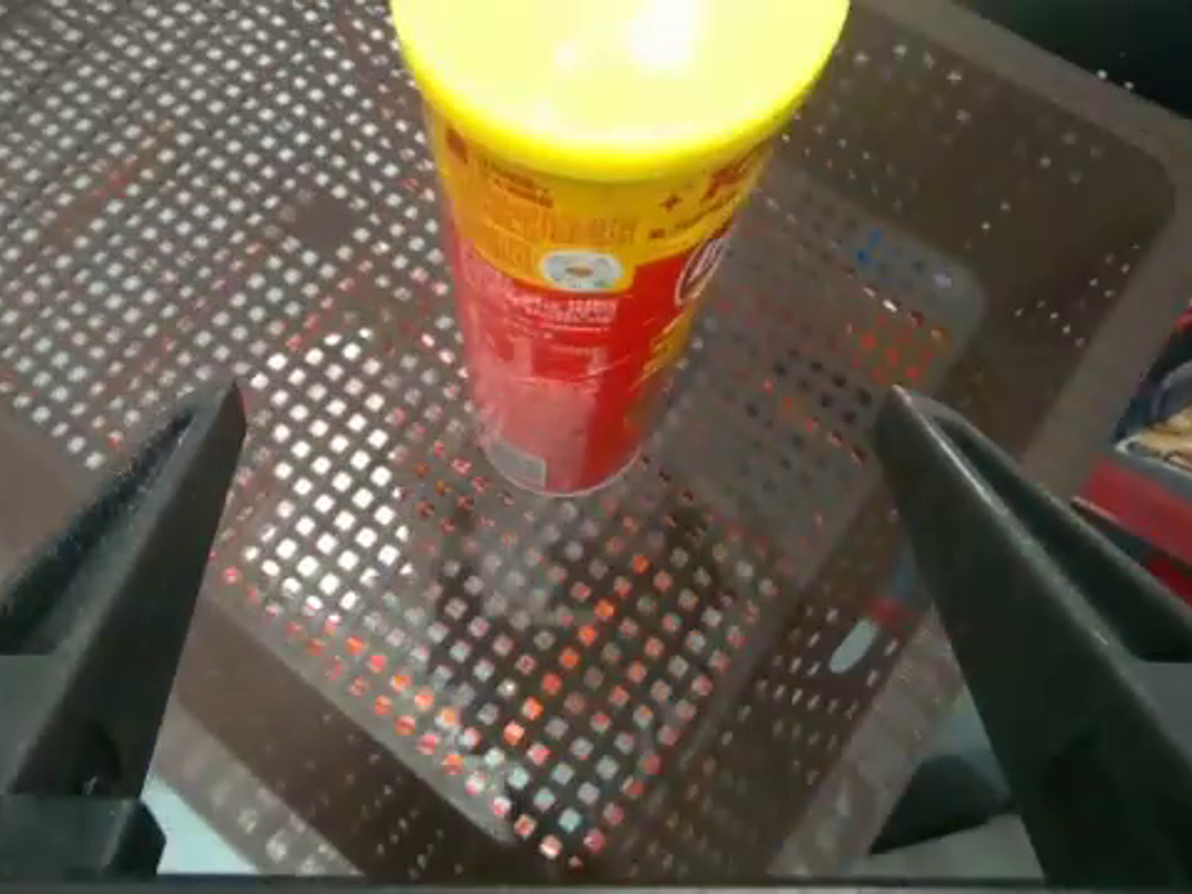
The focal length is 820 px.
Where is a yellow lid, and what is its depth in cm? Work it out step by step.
Location: (607, 88)
Edges: (423, 90), (805, 90)
Span in pixels = 805 - 423 = 382 px
True span ≈ 6.2 cm
Depth = focal length · true span / span in pixels = 820 · 6.2 / 382 = 13.3 cm
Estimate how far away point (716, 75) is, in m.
0.129
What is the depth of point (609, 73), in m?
0.132
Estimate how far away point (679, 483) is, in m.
0.314
